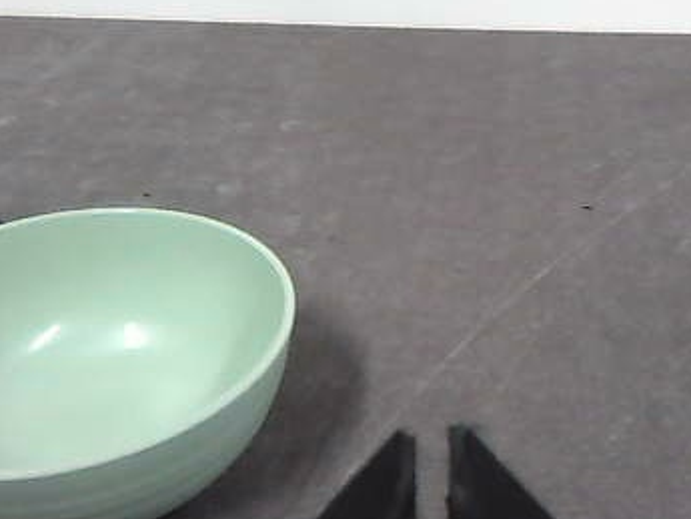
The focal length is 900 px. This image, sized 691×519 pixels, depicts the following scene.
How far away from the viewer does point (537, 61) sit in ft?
2.104

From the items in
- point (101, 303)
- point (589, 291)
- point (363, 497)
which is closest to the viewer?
point (363, 497)

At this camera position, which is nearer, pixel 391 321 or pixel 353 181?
pixel 391 321

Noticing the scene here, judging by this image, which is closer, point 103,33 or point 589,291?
point 589,291

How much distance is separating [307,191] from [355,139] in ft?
0.234

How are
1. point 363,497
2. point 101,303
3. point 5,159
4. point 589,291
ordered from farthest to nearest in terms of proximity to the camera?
point 5,159, point 589,291, point 101,303, point 363,497

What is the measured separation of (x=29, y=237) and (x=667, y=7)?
53.1 centimetres

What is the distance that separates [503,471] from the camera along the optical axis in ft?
0.353

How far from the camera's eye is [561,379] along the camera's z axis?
0.338m

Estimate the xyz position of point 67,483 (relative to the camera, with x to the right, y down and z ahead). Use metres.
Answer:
(-0.070, 0.057, 0.240)

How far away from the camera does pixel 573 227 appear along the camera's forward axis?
1.428ft

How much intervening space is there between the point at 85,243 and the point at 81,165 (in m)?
0.170

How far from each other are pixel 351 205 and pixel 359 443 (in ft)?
0.563

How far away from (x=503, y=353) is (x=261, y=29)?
0.433 metres

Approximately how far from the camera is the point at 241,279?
329mm

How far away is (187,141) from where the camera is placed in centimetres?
53.3

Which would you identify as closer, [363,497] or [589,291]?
[363,497]

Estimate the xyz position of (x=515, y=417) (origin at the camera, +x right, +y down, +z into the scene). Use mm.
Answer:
(61, 57, 321)

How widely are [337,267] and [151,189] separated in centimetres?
12.5

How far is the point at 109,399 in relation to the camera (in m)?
0.341

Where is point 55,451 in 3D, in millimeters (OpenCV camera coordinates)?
(-97, 64, 317)

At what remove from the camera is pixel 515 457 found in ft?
0.998

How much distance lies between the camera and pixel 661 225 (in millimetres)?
435
